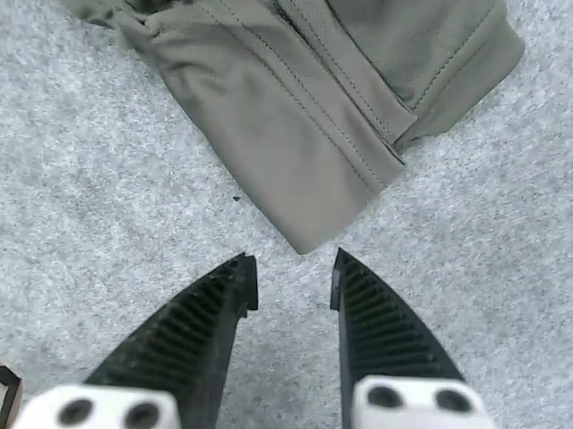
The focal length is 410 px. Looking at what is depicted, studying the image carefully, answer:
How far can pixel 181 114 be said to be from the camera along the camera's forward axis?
19.1 cm

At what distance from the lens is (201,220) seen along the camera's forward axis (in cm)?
21.2

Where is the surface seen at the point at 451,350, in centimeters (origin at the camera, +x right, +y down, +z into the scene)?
(10.7, 8.9, 25.6)

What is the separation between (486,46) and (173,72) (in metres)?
0.140

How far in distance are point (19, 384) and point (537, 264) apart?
32.0 cm

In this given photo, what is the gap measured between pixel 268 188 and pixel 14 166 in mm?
122

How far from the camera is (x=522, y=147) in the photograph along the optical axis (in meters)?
0.207

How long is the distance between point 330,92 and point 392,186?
0.059 meters

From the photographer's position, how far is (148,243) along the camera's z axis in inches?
8.48

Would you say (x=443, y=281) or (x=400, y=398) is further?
(x=443, y=281)

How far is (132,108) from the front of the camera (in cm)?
18.8

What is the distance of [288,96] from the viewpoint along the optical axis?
189 mm

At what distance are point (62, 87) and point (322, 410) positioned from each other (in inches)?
9.61

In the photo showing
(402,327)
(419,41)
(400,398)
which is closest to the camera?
(400,398)

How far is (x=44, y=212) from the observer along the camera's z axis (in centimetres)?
20.6

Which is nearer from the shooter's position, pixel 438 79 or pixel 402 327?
pixel 402 327

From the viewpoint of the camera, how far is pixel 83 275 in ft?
0.718

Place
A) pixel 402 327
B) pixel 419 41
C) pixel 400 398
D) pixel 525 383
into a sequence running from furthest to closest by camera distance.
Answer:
pixel 525 383 > pixel 419 41 > pixel 402 327 > pixel 400 398

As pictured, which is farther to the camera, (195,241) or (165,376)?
(195,241)

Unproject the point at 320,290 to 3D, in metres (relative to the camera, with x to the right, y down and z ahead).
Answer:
(0.023, 0.047, 0.233)

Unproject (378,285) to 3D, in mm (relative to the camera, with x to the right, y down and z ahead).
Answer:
(27, 22, 115)

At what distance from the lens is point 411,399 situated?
73mm
